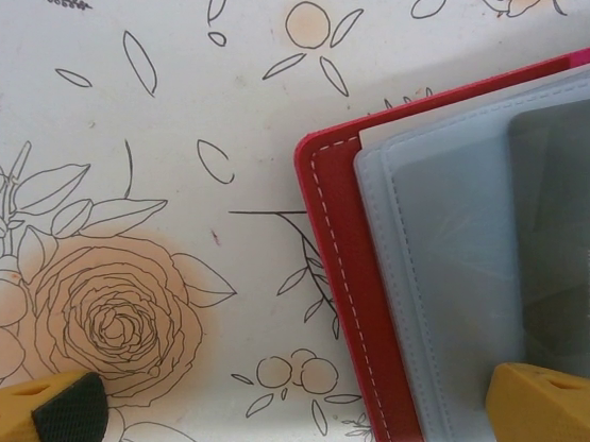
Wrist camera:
Q1. Locate the flowered bench with one point.
A1. (111,104)

